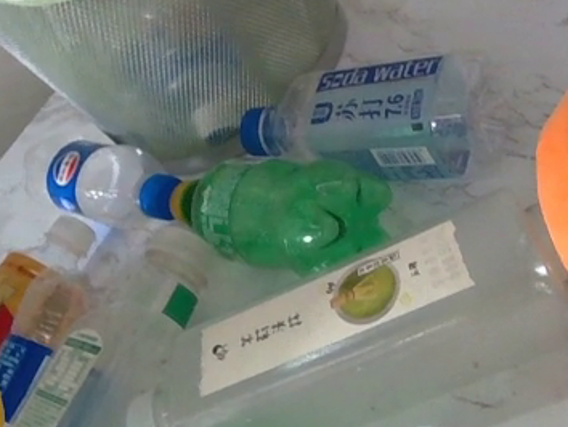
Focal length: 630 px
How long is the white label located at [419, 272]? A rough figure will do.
12 cm
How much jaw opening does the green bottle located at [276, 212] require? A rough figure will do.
6 cm
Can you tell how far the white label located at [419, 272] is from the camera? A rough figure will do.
25 cm
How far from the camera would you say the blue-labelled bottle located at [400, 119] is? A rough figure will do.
32 cm
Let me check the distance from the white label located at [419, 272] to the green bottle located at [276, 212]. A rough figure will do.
9 cm
